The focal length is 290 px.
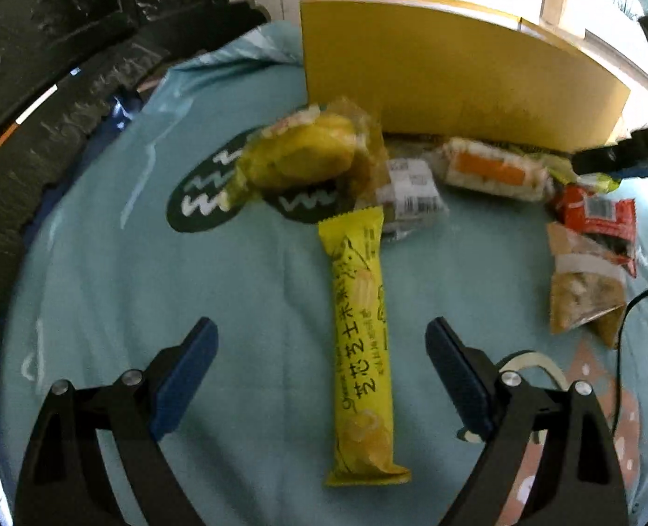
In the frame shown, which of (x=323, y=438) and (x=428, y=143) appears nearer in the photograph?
(x=323, y=438)

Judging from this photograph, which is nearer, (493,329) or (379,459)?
(379,459)

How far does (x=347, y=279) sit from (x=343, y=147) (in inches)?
2.88

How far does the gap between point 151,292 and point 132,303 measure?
0.02 m

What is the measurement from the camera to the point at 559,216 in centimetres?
16.2

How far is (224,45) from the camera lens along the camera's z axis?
0.29m

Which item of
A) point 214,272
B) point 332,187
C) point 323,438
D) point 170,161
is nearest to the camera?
point 323,438

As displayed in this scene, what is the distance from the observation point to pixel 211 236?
17.8 centimetres

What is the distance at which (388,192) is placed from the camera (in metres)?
0.16

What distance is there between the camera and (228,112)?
0.26 meters

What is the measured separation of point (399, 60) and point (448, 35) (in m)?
0.04

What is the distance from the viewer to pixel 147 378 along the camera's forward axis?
2.71 inches

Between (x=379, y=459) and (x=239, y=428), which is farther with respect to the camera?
(x=239, y=428)

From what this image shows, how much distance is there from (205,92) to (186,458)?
0.38m

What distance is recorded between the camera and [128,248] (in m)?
0.17

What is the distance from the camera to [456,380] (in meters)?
0.08

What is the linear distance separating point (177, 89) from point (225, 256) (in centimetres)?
27.9

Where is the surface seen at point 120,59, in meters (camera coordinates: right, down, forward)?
(-0.253, -0.245, 0.214)

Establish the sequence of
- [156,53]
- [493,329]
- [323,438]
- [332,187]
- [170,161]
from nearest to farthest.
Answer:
[323,438] → [493,329] → [332,187] → [170,161] → [156,53]

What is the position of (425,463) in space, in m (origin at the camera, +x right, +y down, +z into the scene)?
(0.047, 0.094, 0.102)

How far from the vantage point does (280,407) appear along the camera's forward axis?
12.1 centimetres

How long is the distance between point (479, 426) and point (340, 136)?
0.490 ft

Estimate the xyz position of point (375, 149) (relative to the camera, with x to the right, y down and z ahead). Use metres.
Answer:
(0.030, -0.065, 0.153)
